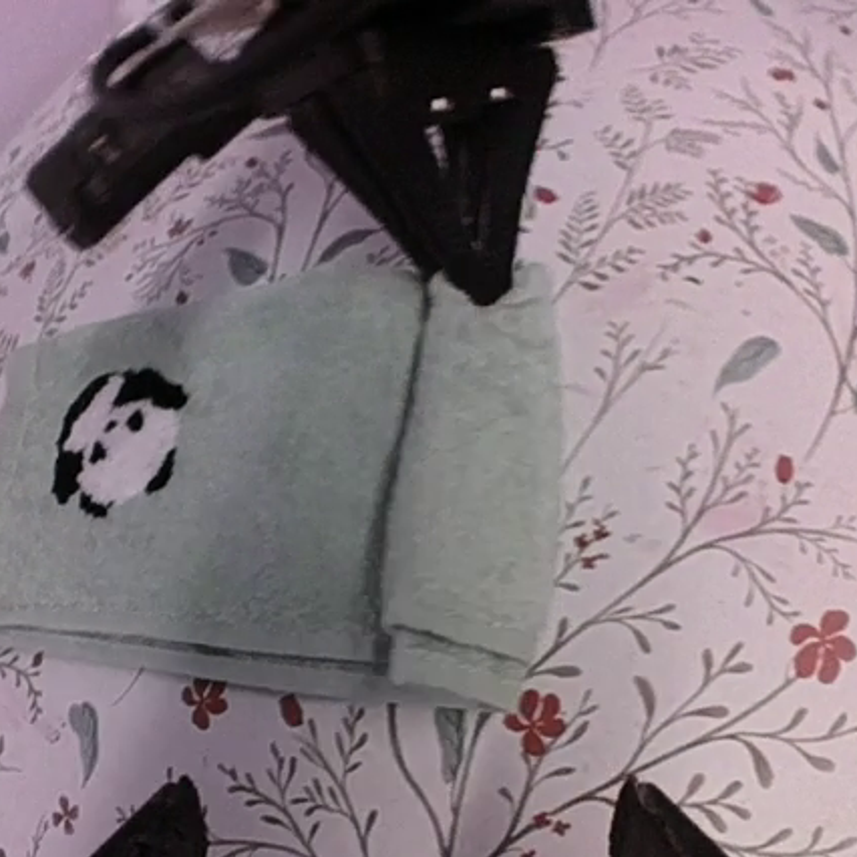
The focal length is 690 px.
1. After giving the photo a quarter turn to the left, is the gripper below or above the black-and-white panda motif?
above
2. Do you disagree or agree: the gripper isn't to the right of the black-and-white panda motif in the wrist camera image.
disagree
